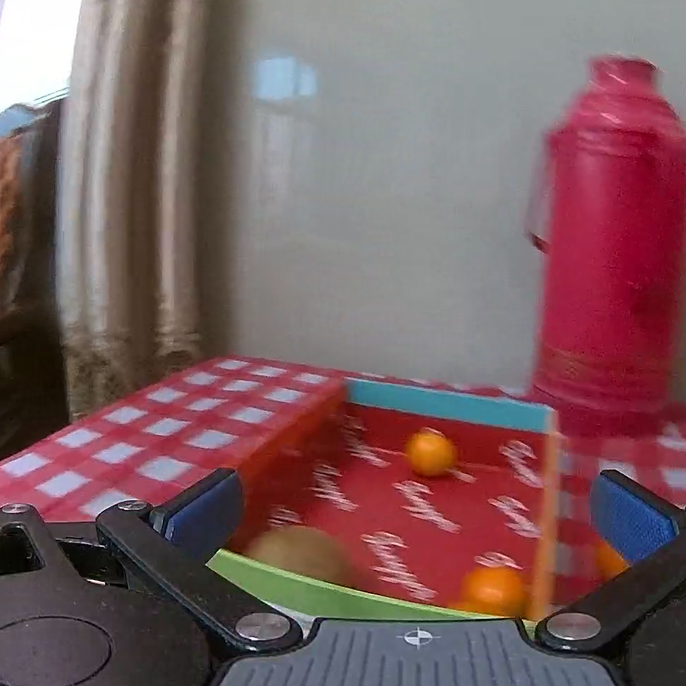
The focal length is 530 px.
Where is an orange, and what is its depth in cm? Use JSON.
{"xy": [432, 453], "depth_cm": 38.0}
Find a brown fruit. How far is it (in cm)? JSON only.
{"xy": [298, 549], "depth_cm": 22.5}
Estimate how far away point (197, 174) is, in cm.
69.3
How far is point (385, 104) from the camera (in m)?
0.608
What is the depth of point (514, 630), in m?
0.060
